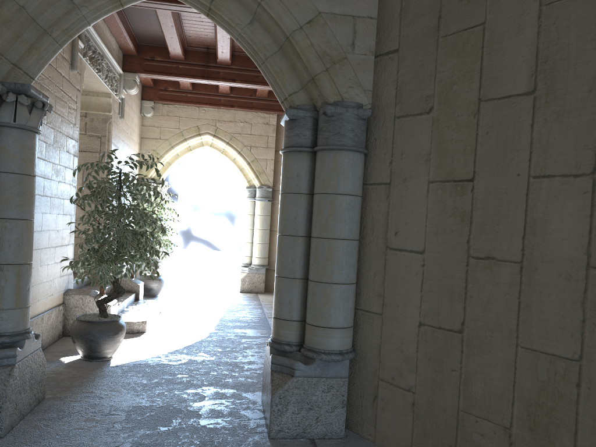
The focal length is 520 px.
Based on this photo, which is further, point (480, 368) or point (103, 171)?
point (103, 171)

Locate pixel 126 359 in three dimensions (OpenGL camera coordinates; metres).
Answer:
(-1.33, -0.87, -4.00)

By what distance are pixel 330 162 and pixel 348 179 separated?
13cm

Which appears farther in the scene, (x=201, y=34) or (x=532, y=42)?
(x=201, y=34)

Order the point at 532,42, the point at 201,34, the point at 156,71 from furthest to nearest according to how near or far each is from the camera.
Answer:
1. the point at 156,71
2. the point at 201,34
3. the point at 532,42

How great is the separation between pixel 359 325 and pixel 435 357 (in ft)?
1.71

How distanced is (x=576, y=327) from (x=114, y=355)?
3376mm

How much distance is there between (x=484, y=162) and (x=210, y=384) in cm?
231

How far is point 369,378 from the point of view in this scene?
2741 millimetres

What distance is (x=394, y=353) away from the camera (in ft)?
8.53

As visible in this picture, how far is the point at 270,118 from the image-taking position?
839cm

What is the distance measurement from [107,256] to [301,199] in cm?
172

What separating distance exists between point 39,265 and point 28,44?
6.25 ft

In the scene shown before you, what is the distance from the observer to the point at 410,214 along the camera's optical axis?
255 centimetres

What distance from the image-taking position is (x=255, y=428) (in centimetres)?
280

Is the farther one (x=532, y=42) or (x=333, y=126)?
(x=333, y=126)

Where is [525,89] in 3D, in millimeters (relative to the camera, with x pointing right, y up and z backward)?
(916, 635, -2077)

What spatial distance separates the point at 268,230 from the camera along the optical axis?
27.8ft

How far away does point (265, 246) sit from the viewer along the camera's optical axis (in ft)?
27.7

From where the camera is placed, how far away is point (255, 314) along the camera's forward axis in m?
6.42

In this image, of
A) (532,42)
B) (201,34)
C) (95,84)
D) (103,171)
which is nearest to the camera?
(532,42)

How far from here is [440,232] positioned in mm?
2393

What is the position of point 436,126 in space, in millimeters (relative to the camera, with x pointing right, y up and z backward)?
(652, 573, -2432)
